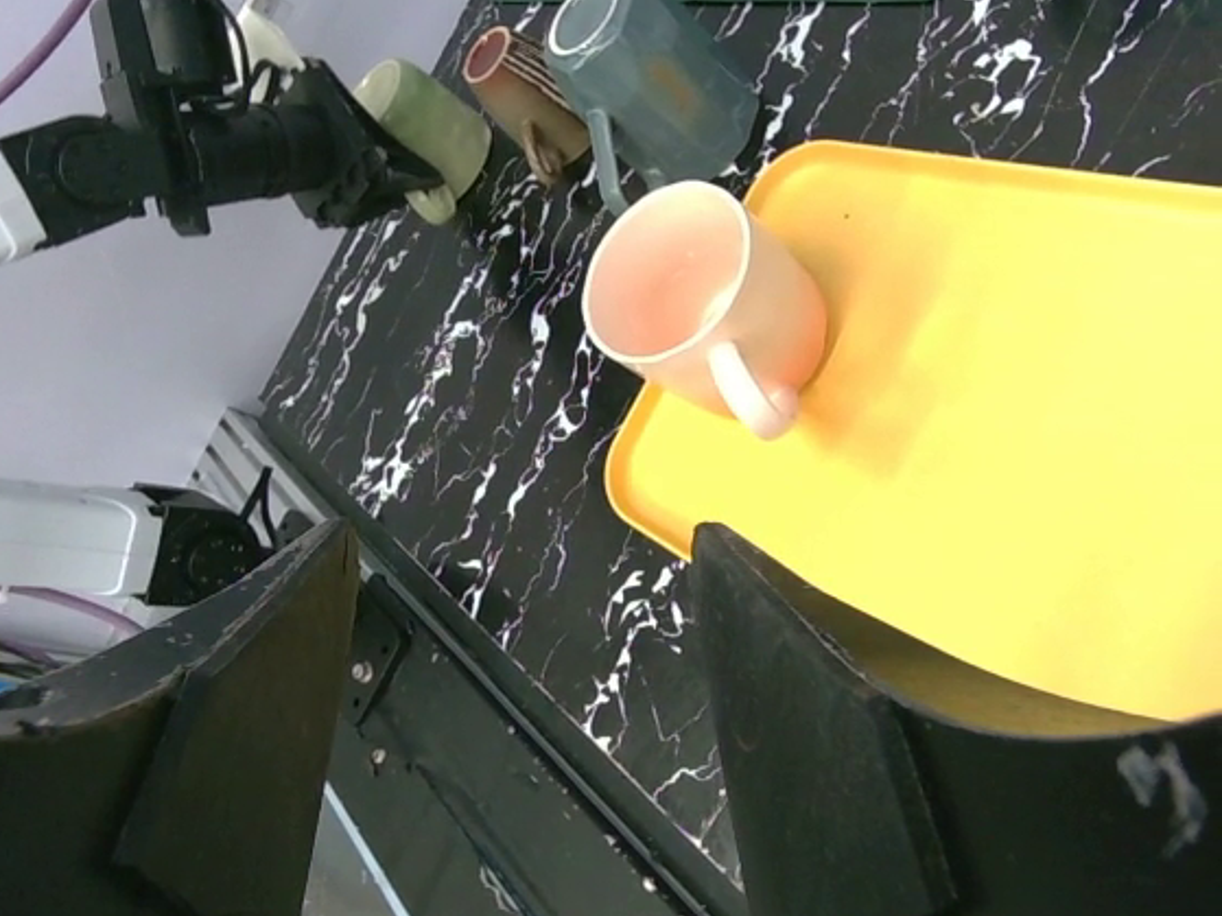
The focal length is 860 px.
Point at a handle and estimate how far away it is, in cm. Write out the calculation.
Pixel: (764, 409)
Edges: (709, 361), (790, 424)
Size in the image = √((790 - 709)² + (424 - 361)²) = 103 px
Real size ≈ 4.1 cm
Depth = focal length × real size / size in the image = 860 × 4.1 / 103 = 34.2 cm
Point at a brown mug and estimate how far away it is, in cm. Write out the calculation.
Pixel: (510, 79)
Edges: (483, 33), (569, 162)
Size in the image = √((569 - 483)² + (162 - 33)²) = 155 px
Real size ≈ 10.0 cm
Depth = focal length × real size / size in the image = 860 × 10.0 / 155 = 55.5 cm
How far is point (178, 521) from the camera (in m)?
0.51
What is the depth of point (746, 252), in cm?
34.5
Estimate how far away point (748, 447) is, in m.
0.42
